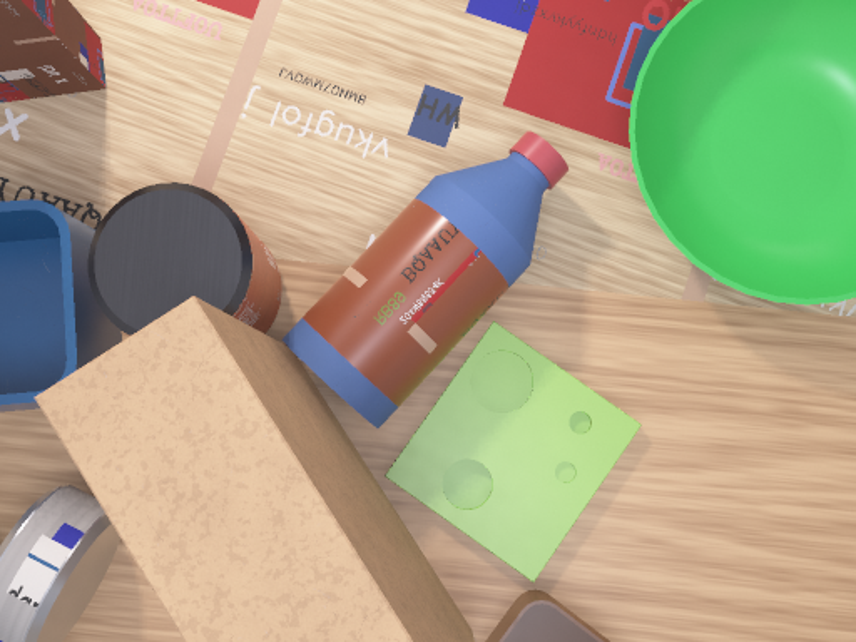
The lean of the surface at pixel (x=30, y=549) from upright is 67 deg.
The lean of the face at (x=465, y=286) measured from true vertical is 56 deg.
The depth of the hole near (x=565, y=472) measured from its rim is 0.3 centimeters.
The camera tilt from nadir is 5 deg.
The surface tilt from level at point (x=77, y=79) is 90 deg.
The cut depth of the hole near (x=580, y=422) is 0.5 centimeters.
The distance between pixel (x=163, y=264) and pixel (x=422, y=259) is 12.3 centimeters.
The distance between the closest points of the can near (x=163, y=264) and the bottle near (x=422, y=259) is 1.4 centimeters.
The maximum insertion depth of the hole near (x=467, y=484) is 0.8 centimeters.
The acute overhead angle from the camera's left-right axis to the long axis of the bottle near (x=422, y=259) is 47 deg.
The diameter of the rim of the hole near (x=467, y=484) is 2.7 centimeters.
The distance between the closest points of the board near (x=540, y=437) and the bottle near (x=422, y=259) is 1.2 centimeters.
